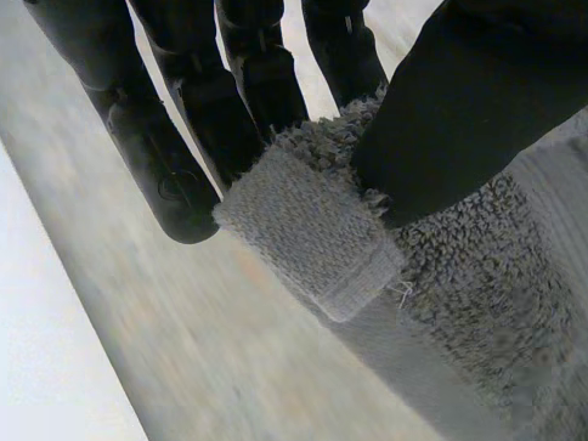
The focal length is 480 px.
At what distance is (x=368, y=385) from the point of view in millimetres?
545

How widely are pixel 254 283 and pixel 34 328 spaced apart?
0.29 m

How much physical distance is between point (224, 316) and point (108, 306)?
0.17 m

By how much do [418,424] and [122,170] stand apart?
533 millimetres

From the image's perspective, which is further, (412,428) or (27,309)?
(27,309)

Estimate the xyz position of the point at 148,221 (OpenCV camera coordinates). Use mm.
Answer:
(-203, 2, 682)

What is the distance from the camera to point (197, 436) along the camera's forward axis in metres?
0.58

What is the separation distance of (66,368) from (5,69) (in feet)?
1.76

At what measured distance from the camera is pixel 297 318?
1.931ft

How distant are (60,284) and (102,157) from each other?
19.7 cm

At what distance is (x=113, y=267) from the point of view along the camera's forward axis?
0.67 metres

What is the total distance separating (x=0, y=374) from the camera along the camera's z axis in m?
0.56

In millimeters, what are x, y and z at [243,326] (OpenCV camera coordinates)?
(-63, 134, 603)

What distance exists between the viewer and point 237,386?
1.911ft

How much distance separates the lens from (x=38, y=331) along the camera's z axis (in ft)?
2.03

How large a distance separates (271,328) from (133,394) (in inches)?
7.84

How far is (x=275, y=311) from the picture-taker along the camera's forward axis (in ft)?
1.96

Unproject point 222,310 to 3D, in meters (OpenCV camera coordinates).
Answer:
(-0.091, 0.116, 0.616)

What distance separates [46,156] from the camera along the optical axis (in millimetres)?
760

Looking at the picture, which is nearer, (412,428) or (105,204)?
(412,428)
